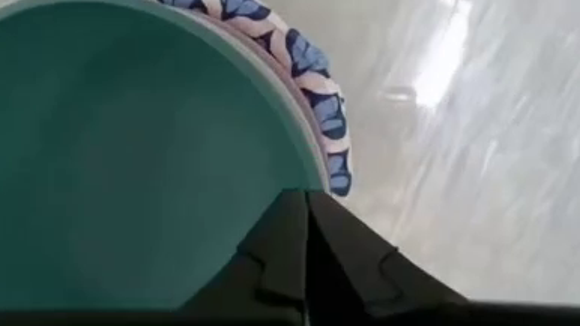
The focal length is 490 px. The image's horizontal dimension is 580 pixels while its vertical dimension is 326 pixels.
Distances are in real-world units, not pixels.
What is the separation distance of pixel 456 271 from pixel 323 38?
14.3 cm

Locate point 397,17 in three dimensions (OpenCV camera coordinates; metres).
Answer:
(0.057, -0.078, 0.260)

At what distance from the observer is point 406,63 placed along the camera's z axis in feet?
0.86

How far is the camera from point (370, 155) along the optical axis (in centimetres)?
26.7

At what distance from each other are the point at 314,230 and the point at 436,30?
0.678 feet

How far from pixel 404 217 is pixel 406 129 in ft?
0.15

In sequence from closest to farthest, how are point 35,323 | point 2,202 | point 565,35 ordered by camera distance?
point 35,323
point 2,202
point 565,35

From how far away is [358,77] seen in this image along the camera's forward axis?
10.37 inches

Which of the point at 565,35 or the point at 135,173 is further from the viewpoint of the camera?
the point at 565,35

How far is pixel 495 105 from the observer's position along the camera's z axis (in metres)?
0.26

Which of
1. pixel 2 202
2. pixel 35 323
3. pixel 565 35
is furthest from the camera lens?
pixel 565 35

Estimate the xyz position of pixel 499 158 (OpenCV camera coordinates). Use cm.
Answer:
(11.0, -0.3, 26.6)

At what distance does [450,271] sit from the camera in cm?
27.1

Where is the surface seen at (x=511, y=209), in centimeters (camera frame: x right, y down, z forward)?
(11.6, 2.4, 26.8)

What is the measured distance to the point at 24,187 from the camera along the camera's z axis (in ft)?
0.59

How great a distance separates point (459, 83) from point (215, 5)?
0.14 metres

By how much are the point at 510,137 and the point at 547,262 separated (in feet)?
0.22

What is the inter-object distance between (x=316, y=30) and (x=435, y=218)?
0.390 ft

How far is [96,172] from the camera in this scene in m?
0.19

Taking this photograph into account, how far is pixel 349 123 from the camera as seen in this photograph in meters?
0.27

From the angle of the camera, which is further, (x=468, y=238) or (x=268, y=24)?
(x=468, y=238)

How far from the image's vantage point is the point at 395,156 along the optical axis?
26.7cm

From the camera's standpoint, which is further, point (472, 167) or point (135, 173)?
point (472, 167)
